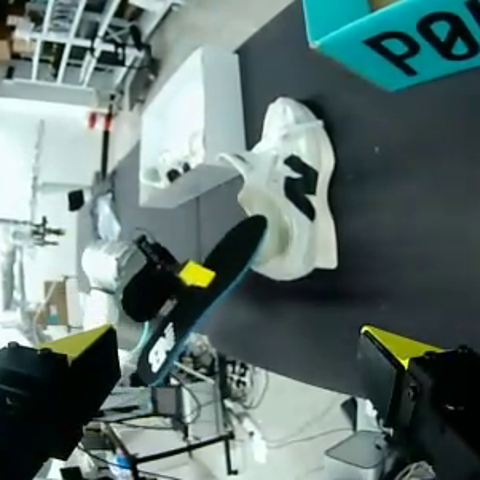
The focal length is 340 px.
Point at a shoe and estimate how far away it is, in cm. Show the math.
Position in the image: (286, 171)
Edge pixels: (239, 201), (331, 176)
Size in pixels = sqrt((331 - 239)**2 + (201 - 176)**2) = 95 px
Physical size ~ 14.3 cm
Depth = focal length * physical size / size in pixels = 340 * 14.3 / 95 = 51.2 cm
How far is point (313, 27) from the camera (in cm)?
32.7
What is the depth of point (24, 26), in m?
3.056
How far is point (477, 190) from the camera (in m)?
0.311
